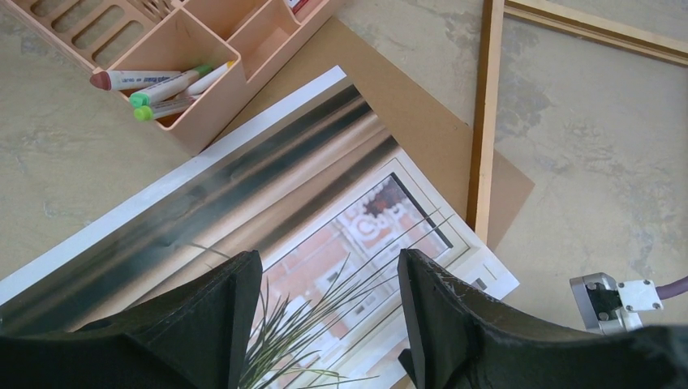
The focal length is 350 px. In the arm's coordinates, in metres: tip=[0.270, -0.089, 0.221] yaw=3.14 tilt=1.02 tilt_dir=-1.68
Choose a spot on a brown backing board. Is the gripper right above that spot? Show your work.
Brown backing board: at (433, 135)
Where the gripper would land: (303, 259)
Error right in the image: about 0.140 m
Error up in the image: about 0.136 m
Image right, in the arm's axes = (cos(yaw), sin(yaw)) = (cos(3.14), sin(3.14)) = (-1.000, 0.002)
Image up, in the arm's axes = (-sin(yaw), cos(yaw)) = (-0.002, -1.000)
Move = error right * image right + error up * image up = 0.140 * (-1.000, 0.002) + 0.136 * (-0.002, -1.000) = (-0.140, -0.136) m
Goal = tip + move = (0.270, -0.089) + (-0.140, -0.136) = (0.130, -0.225) m
Distance to move = sqrt((-0.140)^2 + (-0.136)^2) = 0.195 m
Lined up (within 0.02 m)? 0.195 >= 0.02, so no
